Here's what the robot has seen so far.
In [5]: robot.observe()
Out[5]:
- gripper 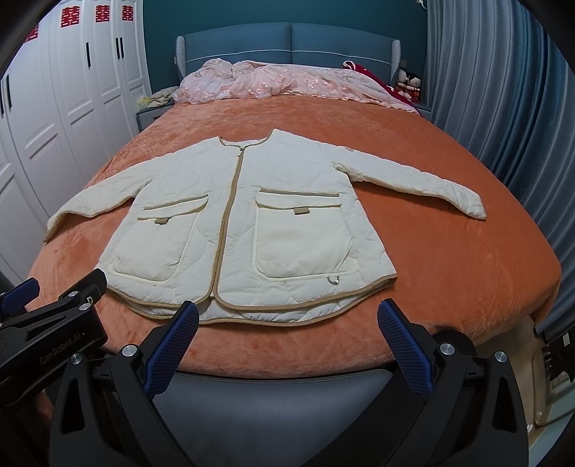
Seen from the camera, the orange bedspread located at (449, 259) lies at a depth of 0.353 m.
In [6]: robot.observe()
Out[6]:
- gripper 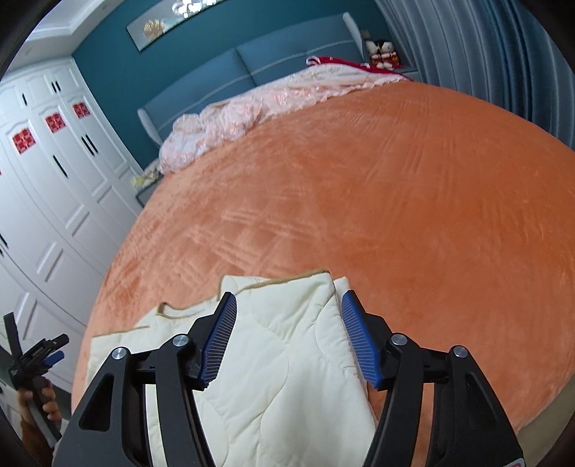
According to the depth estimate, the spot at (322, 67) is 1.106 m from the camera.
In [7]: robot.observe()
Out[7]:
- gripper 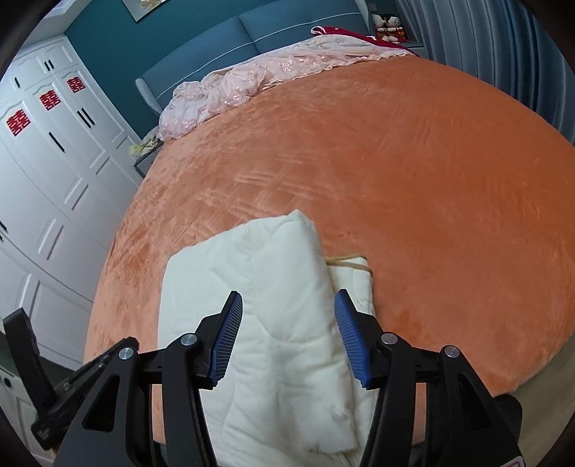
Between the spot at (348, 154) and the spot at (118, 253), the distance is 0.814 m.
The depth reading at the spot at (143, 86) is 1.216 m.
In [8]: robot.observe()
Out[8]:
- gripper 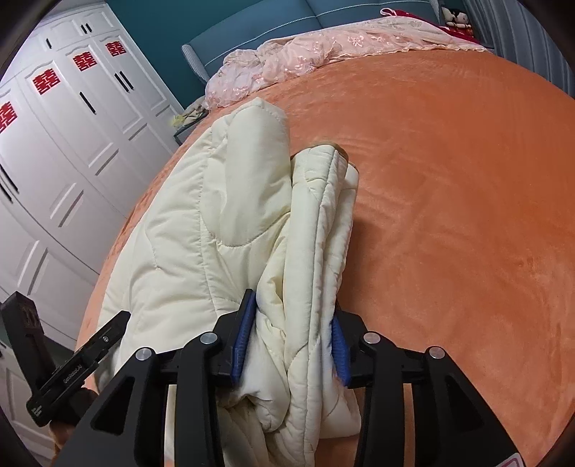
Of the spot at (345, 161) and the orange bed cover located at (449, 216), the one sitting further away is the orange bed cover located at (449, 216).
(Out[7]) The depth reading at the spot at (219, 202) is 0.535 m.
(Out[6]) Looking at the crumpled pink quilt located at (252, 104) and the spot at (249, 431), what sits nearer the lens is the spot at (249, 431).
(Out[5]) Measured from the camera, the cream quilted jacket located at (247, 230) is 0.370 m away.
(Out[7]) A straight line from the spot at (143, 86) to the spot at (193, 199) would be 1.604 m long.
